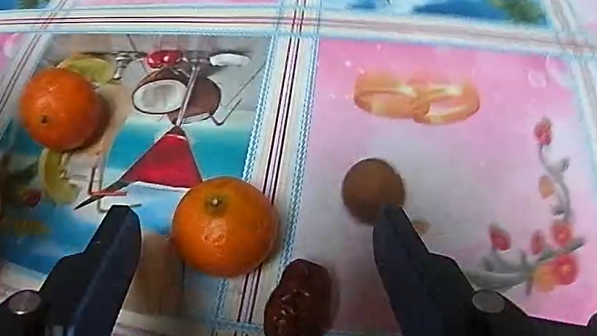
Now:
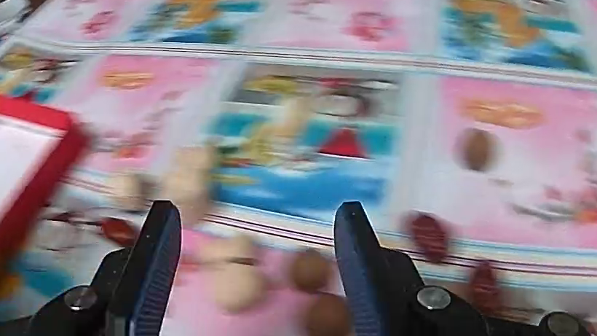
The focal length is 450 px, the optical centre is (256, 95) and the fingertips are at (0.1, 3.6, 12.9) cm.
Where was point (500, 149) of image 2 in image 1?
[413, 162]
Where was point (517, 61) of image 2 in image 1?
[436, 10]
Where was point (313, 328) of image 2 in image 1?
out of view
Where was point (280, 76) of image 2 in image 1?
[92, 53]
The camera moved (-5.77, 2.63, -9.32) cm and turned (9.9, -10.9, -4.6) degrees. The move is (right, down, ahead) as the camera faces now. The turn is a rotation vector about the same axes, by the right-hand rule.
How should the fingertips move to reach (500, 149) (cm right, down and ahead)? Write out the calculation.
Match in image 1: (413, 162)
Lens distortion: significant, but it mostly cancels in the depth
Without the rotation = (413, 162) rotated by (-9.9, 10.9, 4.6) degrees = (517, 273)
Disparity in y = 273 - 149 = 124 px
Pixels from centre = 273 - 95 = 178 px
Depth = (focal length * move down - pixels from centre * move ahead) / disparity = (450 * 2.63 - 178 * (-9.32)) / 124 = (1183.5 - (-1658.96)) / 124 = 2842.46 / 124 = 22.9 cm
Right of the camera ~ 14.0 cm
Down from the camera ~ 3.0 cm
From the fingertips = (right, down, depth) - fingertips = (14.0, 3.0, 22.9) - (0.1, 3.6, 12.9) = (13.9, -0.6, 10.0) cm
Between the fingers? no
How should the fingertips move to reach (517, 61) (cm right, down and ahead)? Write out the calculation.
Match in image 1: (436, 10)
Lens distortion: significant, but it mostly cancels in the depth
Without the rotation = (436, 10) rotated by (-9.9, 10.9, 4.6) degrees = (545, 104)
Disparity in y = 104 - 61 = 43 px
Pixels from centre = 104 - 95 = 9 px
Depth = (focal length * move down - pixels from centre * move ahead) / disparity = (450 * 2.63 - 9 * (-9.32)) / 43 = (1183.5 - (-83.88)) / 43 = 1267.38 / 43 = 29.5 cm
Right of the camera ~ 19.5 cm
Down from the camera ~ -2.6 cm
From the fingertips = (right, down, depth) - fingertips = (19.5, -2.6, 29.5) - (0.1, 3.6, 12.9) = (19.4, -6.2, 16.6) cm
Between the fingers? no
